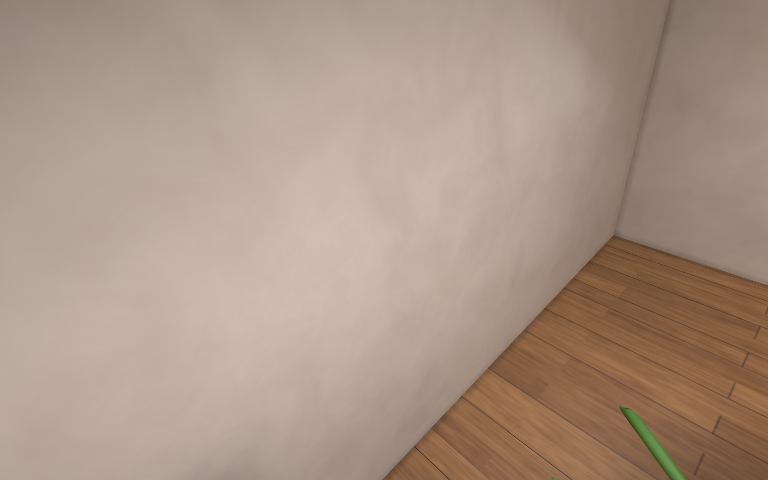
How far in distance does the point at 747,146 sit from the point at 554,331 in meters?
1.702

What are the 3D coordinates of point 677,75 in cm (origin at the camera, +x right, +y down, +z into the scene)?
(195.3, -109.5, 266.9)

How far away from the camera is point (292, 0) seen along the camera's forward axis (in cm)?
93.8

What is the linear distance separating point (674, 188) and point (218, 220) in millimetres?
3294

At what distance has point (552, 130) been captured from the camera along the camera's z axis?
81.04 inches

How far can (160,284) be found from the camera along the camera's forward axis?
962 millimetres

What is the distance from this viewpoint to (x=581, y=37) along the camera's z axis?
75.75 inches

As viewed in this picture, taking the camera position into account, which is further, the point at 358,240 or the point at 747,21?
the point at 747,21

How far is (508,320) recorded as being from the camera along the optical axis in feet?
8.421

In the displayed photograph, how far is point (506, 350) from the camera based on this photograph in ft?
8.871

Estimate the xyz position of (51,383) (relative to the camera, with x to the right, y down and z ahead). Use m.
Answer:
(-0.726, 0.313, 0.876)

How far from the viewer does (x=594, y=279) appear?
313.5 centimetres

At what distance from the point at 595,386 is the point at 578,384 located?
0.093 metres

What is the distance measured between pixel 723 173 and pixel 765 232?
487mm

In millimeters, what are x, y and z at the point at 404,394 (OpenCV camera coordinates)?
(101, 761, 1976)

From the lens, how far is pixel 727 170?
106.91 inches

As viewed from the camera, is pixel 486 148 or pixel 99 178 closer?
pixel 99 178

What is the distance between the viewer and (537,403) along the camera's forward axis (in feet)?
7.779

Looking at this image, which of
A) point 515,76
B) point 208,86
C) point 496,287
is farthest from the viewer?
point 496,287

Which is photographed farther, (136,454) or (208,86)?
(136,454)

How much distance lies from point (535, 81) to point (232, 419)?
1.792 metres

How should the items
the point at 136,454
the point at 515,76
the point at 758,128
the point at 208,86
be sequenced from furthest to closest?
the point at 758,128
the point at 515,76
the point at 136,454
the point at 208,86

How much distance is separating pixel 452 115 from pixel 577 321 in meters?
2.027
